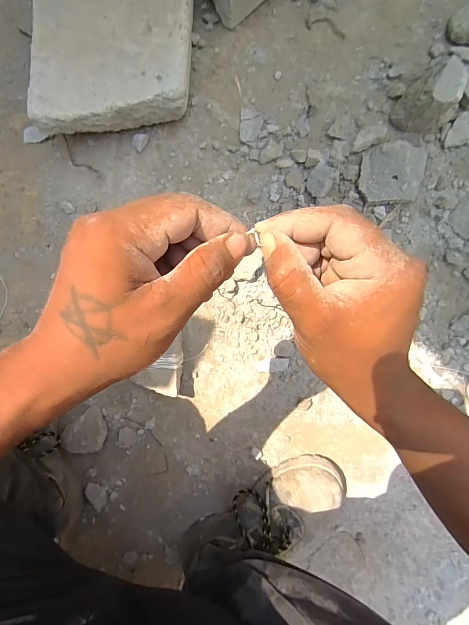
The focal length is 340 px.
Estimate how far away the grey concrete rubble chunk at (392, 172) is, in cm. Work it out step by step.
Edges: (359, 172), (424, 172)
Physical size ≈ 9.3 cm
Apparent size = 424 - 359 = 65 px
Distance from the camera = focal length · physical size / apparent size = 340 · 9.3 / 65 = 48.6 cm
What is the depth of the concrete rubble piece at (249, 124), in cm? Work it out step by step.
Edges: (251, 108), (251, 144)
Physical size ≈ 5.4 cm
Apparent size = 144 - 108 = 36 px
Distance from the camera = focal length · physical size / apparent size = 340 · 5.4 / 36 = 51.0 cm
